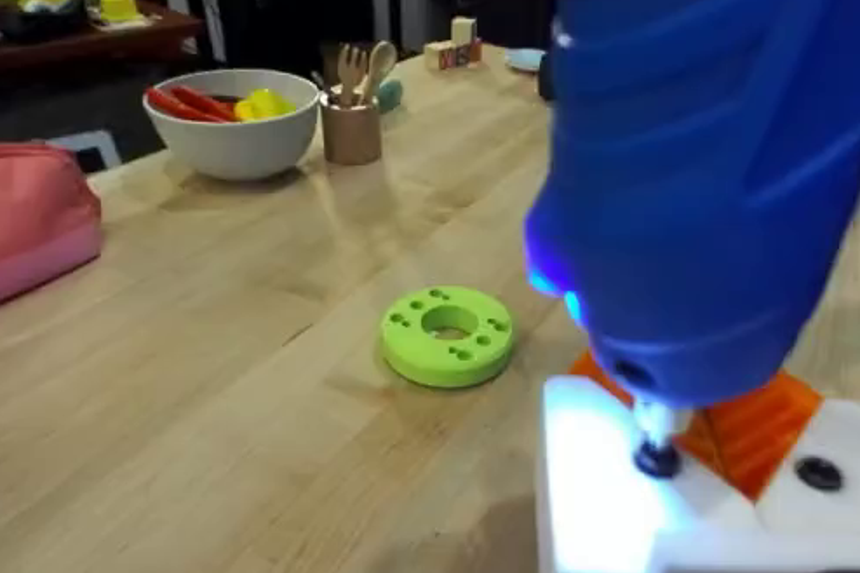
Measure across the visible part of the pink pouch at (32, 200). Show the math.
True span ≈ 10.9 cm
Endpoints: (32, 141), (32, 288)
Span in pixels = 288 - 141 = 147 px
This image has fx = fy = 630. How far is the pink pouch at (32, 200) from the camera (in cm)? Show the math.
Depth = focal length · true span / span in pixels = 630 · 10.9 / 147 = 46.7 cm
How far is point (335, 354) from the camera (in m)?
0.419
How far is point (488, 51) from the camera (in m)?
1.036
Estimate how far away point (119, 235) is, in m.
0.515
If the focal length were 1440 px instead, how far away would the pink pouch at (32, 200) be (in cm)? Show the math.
Depth = focal length · true span / span in pixels = 1440 · 10.9 / 147 = 106.8 cm
